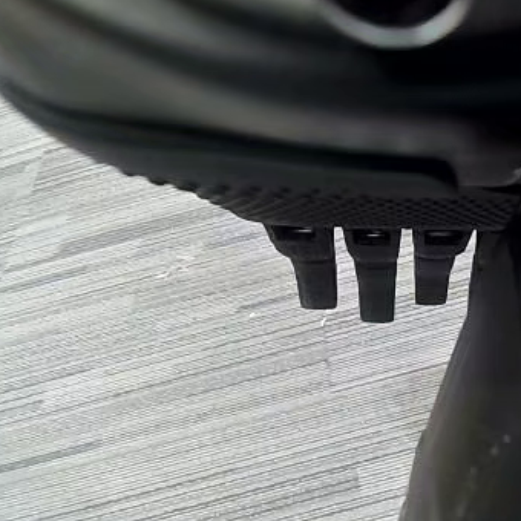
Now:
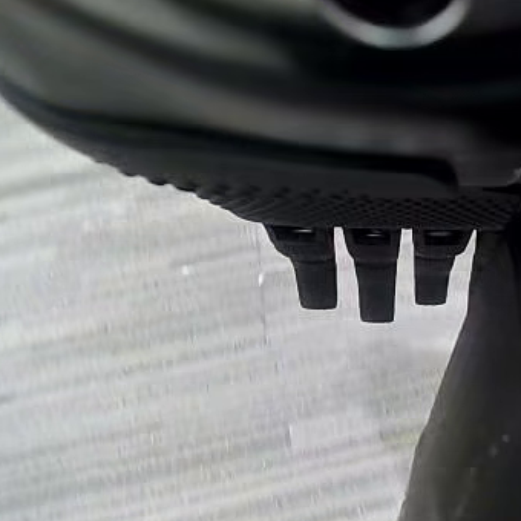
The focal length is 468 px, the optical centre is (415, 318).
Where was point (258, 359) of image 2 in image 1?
[325, 402]
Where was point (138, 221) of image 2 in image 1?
[206, 268]
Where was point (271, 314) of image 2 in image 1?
[335, 356]
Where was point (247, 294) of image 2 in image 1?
[311, 337]
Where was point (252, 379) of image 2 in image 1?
[320, 422]
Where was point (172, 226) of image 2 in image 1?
[237, 271]
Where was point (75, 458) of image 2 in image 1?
[157, 503]
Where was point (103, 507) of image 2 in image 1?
out of view
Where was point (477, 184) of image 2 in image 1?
on the gripper
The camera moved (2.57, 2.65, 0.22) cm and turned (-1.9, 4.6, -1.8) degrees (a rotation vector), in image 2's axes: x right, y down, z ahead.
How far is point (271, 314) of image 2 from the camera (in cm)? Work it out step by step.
Same point in image 1: (335, 356)
Lens distortion: small
With the camera's turn undone = (335, 356) rotated by (1.9, -4.6, 1.8) degrees = (295, 338)
Disparity in x = 295 - 271 = 24 px
Pixels from centre = 295 - 415 = -120 px
Depth = (focal length * move right - pixels from centre * move ahead) / disparity = (468 * 2.57 - (-120) * 0.22) / 24 = (1202.76 - (-26.4)) / 24 = 1229.16 / 24 = 51.2 cm
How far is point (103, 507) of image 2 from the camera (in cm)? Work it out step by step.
Same point in image 1: out of view, so can't triangulate
Estimated depth ≈ 43.9 cm
